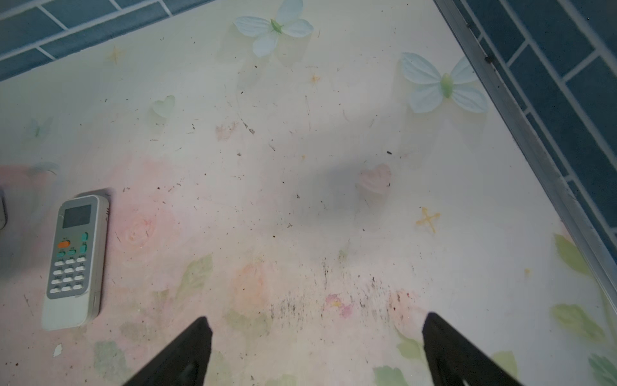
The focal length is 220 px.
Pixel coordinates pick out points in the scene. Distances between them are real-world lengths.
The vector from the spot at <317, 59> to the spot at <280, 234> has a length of 0.223 meters.
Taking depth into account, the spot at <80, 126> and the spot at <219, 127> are 0.211 meters apart.
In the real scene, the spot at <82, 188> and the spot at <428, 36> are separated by 0.487 meters, point to point.
